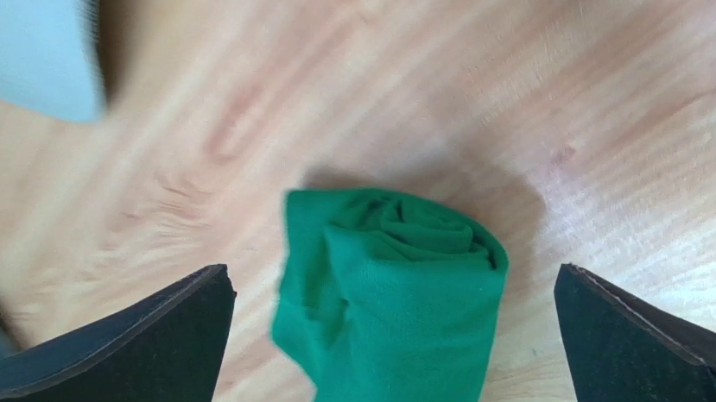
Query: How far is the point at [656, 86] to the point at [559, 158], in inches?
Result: 1.6 inches
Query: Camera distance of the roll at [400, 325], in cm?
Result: 18.8 centimetres
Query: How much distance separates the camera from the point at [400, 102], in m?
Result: 0.229 metres
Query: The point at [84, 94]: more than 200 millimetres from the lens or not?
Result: Yes
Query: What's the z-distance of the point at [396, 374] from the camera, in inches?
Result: 7.7 inches
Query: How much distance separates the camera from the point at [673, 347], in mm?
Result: 84 millimetres
